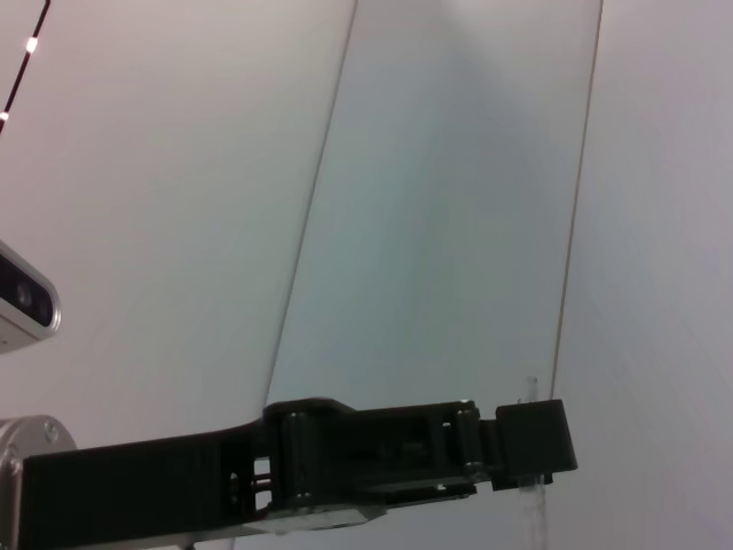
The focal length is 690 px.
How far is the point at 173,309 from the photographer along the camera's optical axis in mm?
815

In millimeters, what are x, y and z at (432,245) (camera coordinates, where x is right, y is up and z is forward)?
(61, 33, 730)

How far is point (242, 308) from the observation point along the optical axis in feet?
2.84

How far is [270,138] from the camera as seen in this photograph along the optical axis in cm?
89.7

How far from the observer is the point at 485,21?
2.523 feet

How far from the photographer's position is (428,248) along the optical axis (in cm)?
73.3

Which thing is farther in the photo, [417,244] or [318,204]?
[318,204]

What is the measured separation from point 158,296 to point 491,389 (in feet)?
1.34

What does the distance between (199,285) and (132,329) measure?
3.68 inches

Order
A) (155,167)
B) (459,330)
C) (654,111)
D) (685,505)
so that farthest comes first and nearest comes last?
(155,167) > (459,330) > (654,111) > (685,505)

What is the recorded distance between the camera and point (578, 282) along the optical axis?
1.916ft

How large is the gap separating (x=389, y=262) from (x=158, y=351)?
285 millimetres

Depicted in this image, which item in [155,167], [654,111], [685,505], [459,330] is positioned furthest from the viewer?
[155,167]

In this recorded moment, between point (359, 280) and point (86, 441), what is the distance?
13.46 inches

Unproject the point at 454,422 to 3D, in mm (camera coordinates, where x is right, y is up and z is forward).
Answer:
(17, -30, 145)

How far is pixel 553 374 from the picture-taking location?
1.882 ft

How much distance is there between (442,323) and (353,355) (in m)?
0.13

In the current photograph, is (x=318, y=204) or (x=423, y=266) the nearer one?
(x=423, y=266)

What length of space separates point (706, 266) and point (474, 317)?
211mm

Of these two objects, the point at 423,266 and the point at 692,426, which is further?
the point at 423,266

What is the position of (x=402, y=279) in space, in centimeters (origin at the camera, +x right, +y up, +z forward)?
(3.1, -0.2, 75.1)

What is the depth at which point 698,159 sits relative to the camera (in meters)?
0.54

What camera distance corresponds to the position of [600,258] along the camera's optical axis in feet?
1.89
